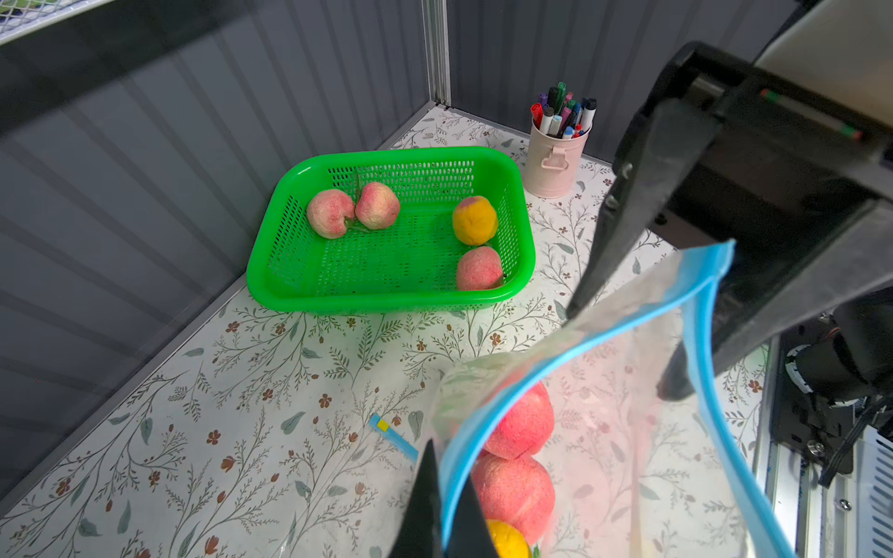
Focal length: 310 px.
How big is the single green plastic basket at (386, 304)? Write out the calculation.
Actual size ≈ 37.2 cm
Edge pixels: (256, 237), (530, 225)
Size in the image = sqrt((530 - 256)^2 + (237 - 225)^2) = 274 px
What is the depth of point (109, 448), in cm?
39.6
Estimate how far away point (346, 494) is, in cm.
36.0
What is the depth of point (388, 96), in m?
0.66
